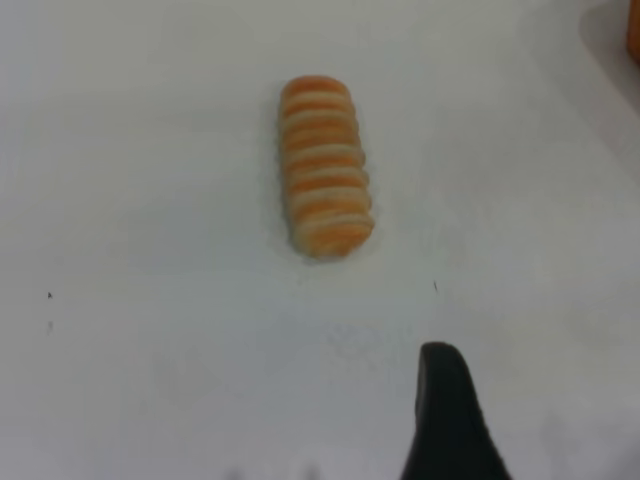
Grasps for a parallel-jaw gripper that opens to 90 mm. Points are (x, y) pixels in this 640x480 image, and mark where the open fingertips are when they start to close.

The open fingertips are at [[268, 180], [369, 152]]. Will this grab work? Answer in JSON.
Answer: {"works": true}

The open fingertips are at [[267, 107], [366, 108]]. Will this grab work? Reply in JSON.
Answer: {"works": false, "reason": "off_balance"}

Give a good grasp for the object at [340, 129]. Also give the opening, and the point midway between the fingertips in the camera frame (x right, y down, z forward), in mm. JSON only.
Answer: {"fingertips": [[267, 173], [375, 169]], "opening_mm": 86, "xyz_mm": [-3, -59, 478]}

